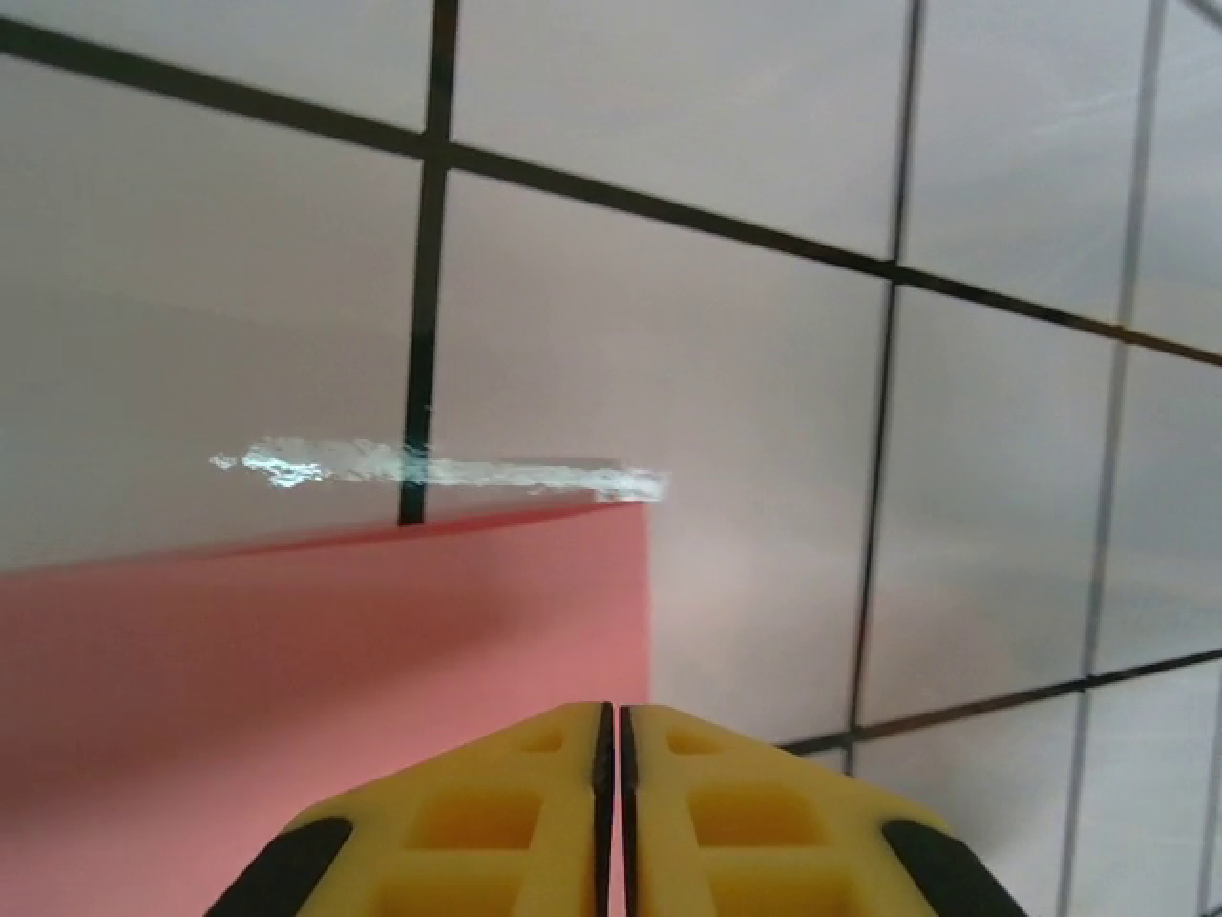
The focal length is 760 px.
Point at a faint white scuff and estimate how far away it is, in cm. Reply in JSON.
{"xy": [291, 463], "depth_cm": 9.9}
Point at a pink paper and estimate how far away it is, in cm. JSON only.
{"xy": [193, 696], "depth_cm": 9.5}
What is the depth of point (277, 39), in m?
0.095
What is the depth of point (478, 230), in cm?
11.0
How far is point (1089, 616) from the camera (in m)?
0.214
